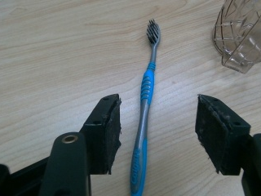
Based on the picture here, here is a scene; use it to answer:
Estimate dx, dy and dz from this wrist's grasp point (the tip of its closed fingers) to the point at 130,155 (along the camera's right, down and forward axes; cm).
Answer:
(-1.7, 4.3, 4.3)

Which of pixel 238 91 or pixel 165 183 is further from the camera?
pixel 238 91

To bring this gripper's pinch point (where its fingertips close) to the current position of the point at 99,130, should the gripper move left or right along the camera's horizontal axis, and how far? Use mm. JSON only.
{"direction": "left", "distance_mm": 30}

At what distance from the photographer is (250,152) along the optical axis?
0.065m

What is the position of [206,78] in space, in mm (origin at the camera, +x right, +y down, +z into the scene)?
(81, -20, 183)

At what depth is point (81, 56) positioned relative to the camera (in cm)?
20.6

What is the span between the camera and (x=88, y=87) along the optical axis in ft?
0.613

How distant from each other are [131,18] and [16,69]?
147 millimetres

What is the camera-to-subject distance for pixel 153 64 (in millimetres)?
187

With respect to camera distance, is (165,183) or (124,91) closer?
(165,183)

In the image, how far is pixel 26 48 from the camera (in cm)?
21.5

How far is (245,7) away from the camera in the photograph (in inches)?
5.42

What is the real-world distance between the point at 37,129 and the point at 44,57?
0.277ft

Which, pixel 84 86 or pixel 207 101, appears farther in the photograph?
pixel 84 86

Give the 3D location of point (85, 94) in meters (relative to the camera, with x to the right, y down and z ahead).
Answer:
(-0.046, -0.004, 0.184)

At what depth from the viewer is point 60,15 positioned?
0.773 ft

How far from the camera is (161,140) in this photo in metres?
0.159

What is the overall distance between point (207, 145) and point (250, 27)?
0.106 metres

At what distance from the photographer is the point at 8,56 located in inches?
8.31

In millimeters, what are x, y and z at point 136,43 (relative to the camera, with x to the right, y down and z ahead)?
(8, -64, 209)

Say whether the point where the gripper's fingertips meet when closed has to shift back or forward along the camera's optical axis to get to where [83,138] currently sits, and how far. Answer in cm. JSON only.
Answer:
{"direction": "back", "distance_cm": 4.1}

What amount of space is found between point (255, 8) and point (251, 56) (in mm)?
37

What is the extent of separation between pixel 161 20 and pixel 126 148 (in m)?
0.163

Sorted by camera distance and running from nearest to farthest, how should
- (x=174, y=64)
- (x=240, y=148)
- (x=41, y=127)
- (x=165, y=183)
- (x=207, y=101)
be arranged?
(x=240, y=148)
(x=207, y=101)
(x=165, y=183)
(x=41, y=127)
(x=174, y=64)

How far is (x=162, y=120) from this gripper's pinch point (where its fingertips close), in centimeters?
5.8

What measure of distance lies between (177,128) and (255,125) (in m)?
0.074

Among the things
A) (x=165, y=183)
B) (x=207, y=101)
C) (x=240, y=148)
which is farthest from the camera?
(x=165, y=183)
